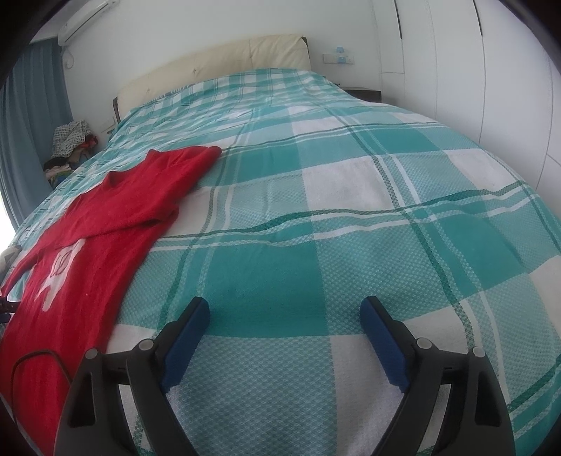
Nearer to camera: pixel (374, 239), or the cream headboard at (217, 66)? The nearer to the camera, of pixel (374, 239) and the cream headboard at (217, 66), is pixel (374, 239).
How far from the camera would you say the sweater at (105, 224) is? Relative to the camera, the sweater at (105, 224) sits at a depth of 0.201 m.
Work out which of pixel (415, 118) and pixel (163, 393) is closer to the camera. Checking pixel (415, 118) against pixel (163, 393), the one with less depth is pixel (163, 393).
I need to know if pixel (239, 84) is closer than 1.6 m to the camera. yes
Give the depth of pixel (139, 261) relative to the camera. In this image, the depth of pixel (139, 261) is roughly 0.147 m.
